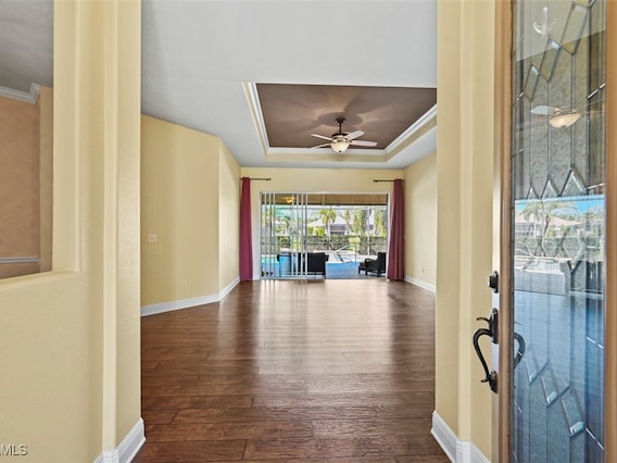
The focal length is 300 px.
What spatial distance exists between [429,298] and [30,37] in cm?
627

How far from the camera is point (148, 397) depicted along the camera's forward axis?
6.98 ft

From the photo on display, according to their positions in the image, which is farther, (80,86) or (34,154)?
(34,154)

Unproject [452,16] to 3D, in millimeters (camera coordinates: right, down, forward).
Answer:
(762, -1140, 1639)

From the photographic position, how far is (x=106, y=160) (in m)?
1.46

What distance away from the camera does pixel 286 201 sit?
761cm

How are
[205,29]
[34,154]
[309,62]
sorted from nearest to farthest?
[205,29]
[309,62]
[34,154]

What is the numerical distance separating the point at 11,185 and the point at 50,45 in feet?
5.91

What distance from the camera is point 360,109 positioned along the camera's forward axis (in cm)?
447

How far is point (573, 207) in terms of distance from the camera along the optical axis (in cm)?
90

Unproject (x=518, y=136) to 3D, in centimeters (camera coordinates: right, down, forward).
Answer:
(74, -34, 110)

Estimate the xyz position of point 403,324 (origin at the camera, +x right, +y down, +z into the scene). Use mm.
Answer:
(1215, 1194, 3947)

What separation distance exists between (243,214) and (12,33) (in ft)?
16.0

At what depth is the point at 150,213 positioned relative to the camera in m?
4.38

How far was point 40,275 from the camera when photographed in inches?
47.1

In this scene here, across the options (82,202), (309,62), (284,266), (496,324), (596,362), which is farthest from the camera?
(284,266)

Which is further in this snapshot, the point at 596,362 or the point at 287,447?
the point at 287,447

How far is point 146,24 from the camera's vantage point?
90.6 inches

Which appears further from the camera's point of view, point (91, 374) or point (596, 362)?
point (91, 374)

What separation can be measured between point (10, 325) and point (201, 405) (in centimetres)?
139

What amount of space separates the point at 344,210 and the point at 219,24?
780cm

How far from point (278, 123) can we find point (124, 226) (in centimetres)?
395

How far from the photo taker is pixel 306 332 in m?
3.62
